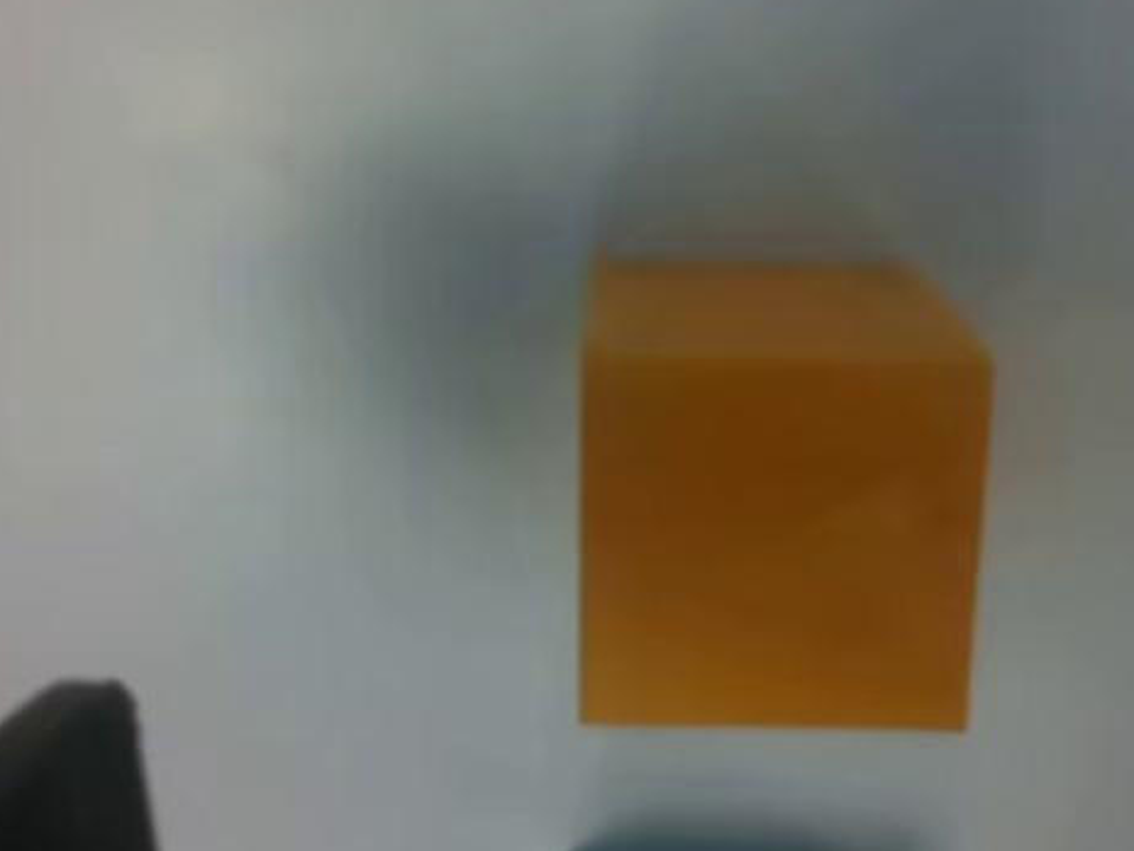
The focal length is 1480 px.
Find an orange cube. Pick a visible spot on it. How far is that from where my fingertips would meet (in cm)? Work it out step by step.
Where the fingertips would meet: at (643, 730), depth: about 12.0 cm
Orange cube: at (784, 430), depth: about 14.9 cm
Forward = object depth - fingertip depth = 14.9 - 12.0 = 2.9 cm
Right of the fingertips: about 1.5 cm
Down from the fingertips: about -2.3 cm
Straight-line distance = sqrt(forward^2 + right^2 + down^2) = sqrt(2.9^2 + 1.5^2 + (-2.3)^2) = 4.0 cm
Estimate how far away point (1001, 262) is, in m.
0.187
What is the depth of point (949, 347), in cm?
15.4
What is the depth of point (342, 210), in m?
0.185
